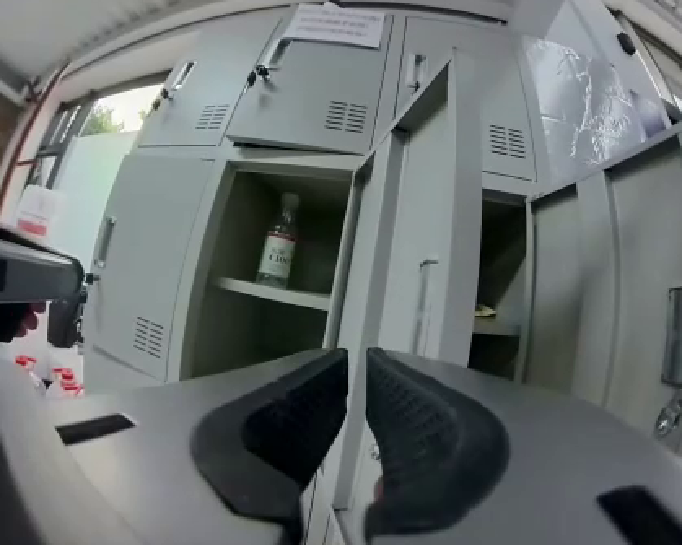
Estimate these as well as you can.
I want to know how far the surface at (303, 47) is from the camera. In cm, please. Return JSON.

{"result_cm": 38.6}

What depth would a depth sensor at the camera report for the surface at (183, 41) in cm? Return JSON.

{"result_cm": 117.6}

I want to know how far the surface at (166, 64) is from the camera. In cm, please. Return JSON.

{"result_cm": 139.7}

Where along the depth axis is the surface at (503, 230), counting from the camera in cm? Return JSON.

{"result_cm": 47.4}

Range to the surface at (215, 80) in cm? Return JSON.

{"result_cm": 44.0}

